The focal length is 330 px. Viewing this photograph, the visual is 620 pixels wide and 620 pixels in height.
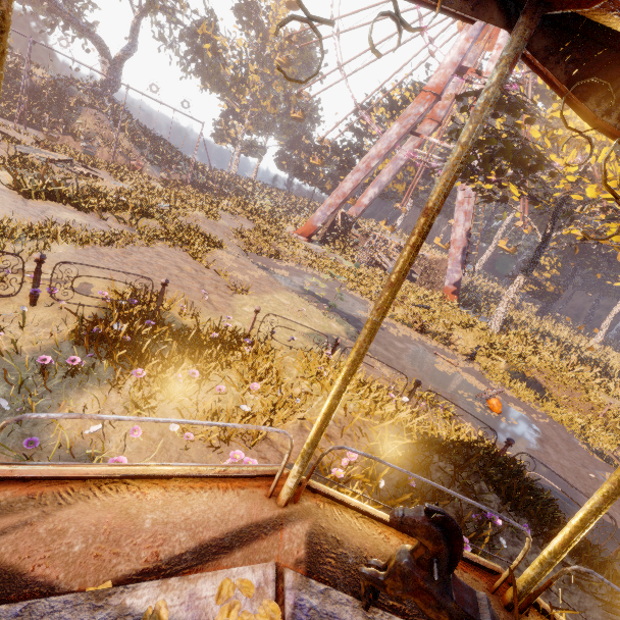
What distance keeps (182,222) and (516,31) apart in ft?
51.1

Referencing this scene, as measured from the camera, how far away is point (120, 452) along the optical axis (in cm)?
423

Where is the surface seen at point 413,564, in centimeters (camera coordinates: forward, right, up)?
(183, 58, -143)

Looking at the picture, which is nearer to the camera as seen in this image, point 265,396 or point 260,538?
point 260,538

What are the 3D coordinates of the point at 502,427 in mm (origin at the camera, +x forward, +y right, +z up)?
(10406, 6158, -3764)

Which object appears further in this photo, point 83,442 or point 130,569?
point 83,442

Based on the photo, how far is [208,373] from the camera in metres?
5.91

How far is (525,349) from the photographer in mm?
17189

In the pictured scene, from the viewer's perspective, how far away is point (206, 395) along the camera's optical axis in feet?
18.0

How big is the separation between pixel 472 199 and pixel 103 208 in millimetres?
26081

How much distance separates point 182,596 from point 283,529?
764 millimetres

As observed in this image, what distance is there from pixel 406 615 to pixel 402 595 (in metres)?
0.66

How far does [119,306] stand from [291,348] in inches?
147

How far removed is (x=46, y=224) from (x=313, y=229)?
24594 millimetres

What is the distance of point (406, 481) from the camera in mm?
4529

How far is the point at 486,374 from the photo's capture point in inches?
607

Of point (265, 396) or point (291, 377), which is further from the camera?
point (291, 377)

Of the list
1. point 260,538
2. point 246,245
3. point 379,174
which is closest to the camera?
point 260,538

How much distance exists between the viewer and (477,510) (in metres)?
4.95

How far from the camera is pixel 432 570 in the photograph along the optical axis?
5.87 feet

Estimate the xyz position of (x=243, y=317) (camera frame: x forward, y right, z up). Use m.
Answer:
(8.85, -1.81, -0.20)

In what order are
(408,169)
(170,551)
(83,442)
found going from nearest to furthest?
1. (170,551)
2. (83,442)
3. (408,169)

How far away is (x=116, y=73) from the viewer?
36.9 m
